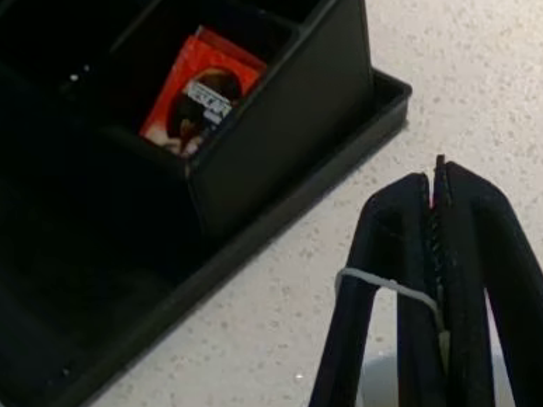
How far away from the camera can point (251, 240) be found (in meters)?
0.411

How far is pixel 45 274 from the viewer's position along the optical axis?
42.8cm

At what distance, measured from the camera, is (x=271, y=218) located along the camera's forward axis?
0.414 metres

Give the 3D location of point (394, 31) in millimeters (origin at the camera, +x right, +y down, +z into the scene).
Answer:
(71, -97, 513)

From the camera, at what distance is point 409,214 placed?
0.115 metres

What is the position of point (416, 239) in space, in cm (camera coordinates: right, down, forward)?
(1.8, 0.4, 11.0)

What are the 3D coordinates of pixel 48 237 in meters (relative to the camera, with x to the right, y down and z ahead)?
(-0.105, 0.017, 0.444)

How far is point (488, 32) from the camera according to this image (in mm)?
499

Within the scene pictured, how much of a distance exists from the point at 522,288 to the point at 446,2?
17.55 inches

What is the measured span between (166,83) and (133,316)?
11.4cm

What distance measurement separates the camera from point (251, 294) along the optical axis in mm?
405

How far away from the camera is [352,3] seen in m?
0.400

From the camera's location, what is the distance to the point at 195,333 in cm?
39.6

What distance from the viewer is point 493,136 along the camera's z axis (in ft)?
1.462
